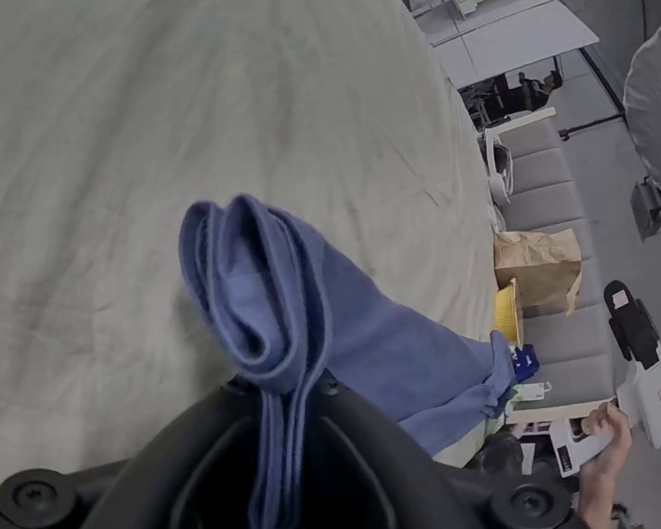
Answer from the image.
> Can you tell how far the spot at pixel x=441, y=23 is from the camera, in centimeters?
about 311.9 centimeters
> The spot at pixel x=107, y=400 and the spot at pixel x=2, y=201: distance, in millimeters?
about 67 millimeters
